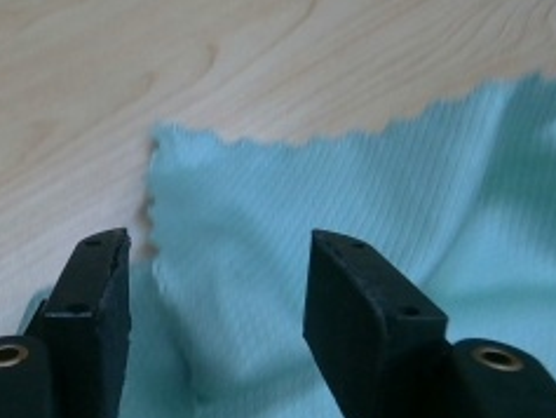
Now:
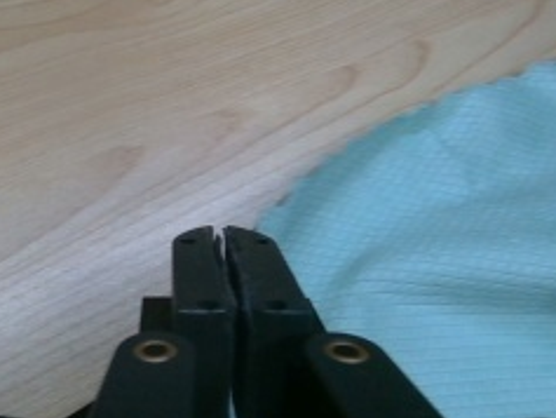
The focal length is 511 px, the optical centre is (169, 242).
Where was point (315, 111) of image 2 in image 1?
[117, 113]
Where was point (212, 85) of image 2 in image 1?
[27, 102]
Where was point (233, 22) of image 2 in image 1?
[46, 47]
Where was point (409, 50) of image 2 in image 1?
[200, 54]
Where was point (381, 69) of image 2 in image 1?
[175, 72]
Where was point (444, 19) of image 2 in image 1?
[231, 25]
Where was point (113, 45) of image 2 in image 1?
out of view
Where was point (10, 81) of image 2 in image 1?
out of view
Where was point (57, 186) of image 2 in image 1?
out of view
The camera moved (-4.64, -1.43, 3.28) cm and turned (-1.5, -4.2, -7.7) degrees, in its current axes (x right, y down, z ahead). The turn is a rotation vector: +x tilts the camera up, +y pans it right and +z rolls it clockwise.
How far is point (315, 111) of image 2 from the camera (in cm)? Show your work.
Same point in image 1: (117, 113)
Lens distortion: small
With the camera's turn undone = (117, 113) rotated by (1.5, 4.2, 7.7) degrees = (173, 96)
Shift in x = 173 − 315 = -142 px
Pixels from centre = 173 − 169 = 4 px
Depth = (focal length × move right − pixels from centre × move ahead) ÷ shift = (511 × (-4.64) − 4 × 3.28) ÷ (-142) = (-2371.04 − 13.12) ÷ (-142) = -2384.16 ÷ (-142) = 16.8 cm
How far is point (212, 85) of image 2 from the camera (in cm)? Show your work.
Same point in image 1: (27, 102)
Lens distortion: small
With the camera's turn undone = (27, 102) rotated by (1.5, 4.2, 7.7) degrees = (86, 75)
Shift in x = 86 − 212 = -126 px
Pixels from centre = 86 − 169 = -83 px
Depth = (focal length × move right − pixels from centre × move ahead) ÷ shift = (511 × (-4.64) − (-83) × 3.28) ÷ (-126) = (-2371.04 − (-272.24)) ÷ (-126) = -2098.8 ÷ (-126) = 16.7 cm
